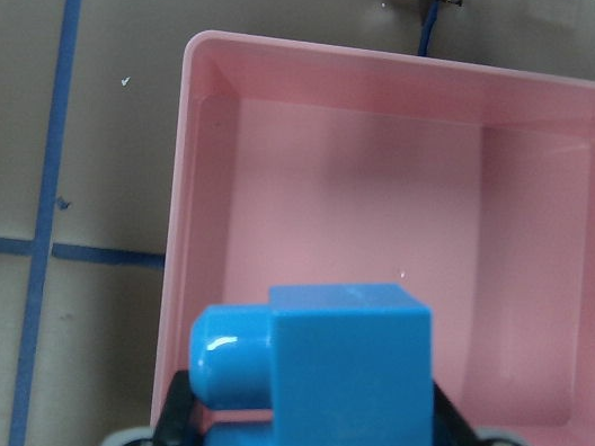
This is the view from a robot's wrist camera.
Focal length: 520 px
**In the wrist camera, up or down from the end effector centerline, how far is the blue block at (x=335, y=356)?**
In the wrist camera image, the vertical offset of the blue block at (x=335, y=356) from the gripper's pointing line is 0.024 metres up.

